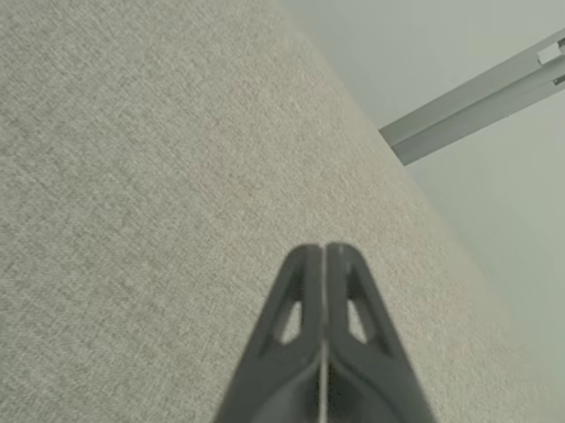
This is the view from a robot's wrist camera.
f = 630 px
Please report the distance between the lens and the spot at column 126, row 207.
8.5 inches.
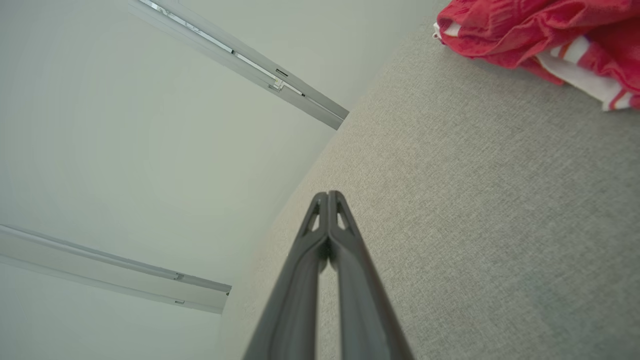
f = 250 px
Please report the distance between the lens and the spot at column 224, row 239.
35.5 inches.
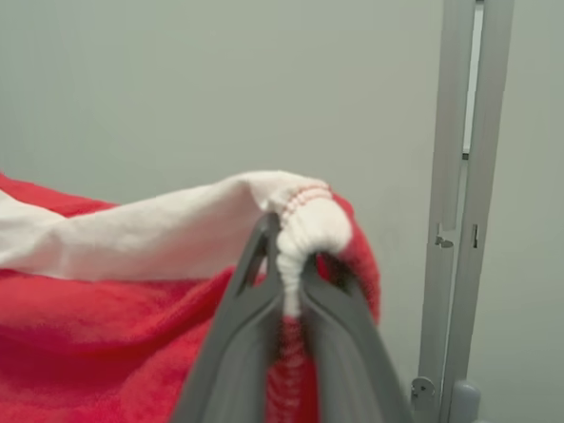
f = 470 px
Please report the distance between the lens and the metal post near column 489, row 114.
18.1 inches.
